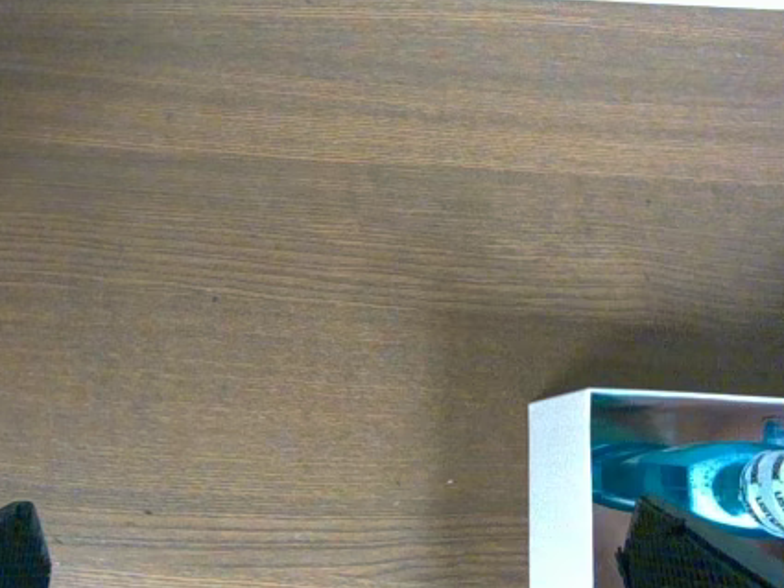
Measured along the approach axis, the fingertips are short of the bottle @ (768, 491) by 0.104 m.
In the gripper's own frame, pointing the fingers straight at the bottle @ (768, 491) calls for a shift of 0.163 m right and 0.086 m down.
